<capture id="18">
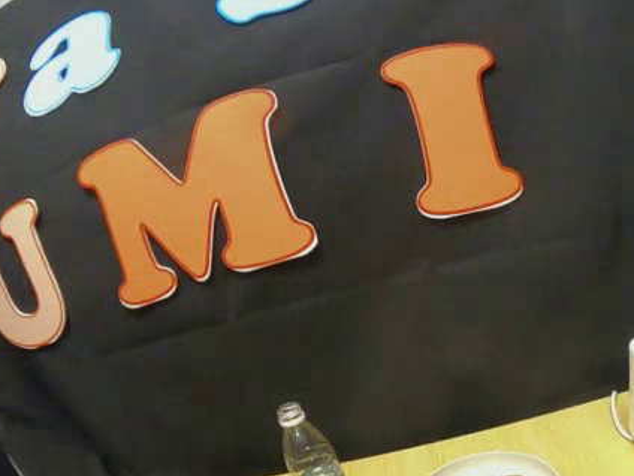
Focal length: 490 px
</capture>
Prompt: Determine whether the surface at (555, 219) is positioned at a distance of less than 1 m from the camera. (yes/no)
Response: Yes

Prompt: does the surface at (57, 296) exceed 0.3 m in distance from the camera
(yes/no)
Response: Yes

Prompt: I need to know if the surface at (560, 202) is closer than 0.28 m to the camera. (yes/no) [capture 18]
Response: No

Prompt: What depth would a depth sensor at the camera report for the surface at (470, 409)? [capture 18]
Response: 0.690 m

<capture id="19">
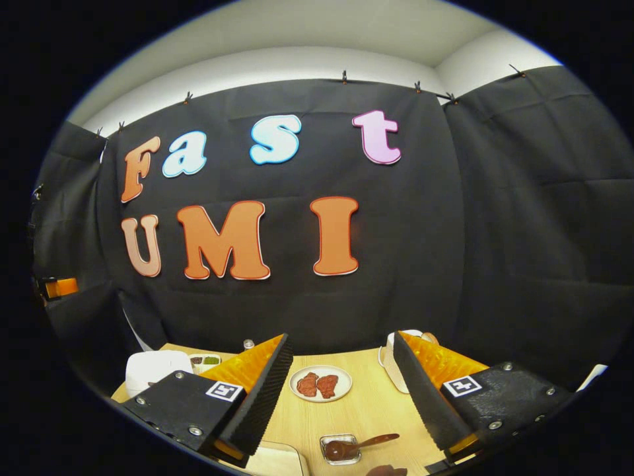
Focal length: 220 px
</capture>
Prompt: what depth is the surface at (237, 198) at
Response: 0.700 m

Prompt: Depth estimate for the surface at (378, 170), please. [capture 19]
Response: 0.708 m

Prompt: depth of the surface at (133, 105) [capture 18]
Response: 0.745 m

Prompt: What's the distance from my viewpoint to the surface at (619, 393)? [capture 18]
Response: 0.628 m

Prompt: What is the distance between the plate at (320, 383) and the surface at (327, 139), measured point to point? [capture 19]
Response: 0.941 m

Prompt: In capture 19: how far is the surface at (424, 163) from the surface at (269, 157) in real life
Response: 0.594 m

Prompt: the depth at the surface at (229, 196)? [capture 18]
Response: 0.728 m

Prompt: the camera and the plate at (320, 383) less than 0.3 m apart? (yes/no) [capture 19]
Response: No

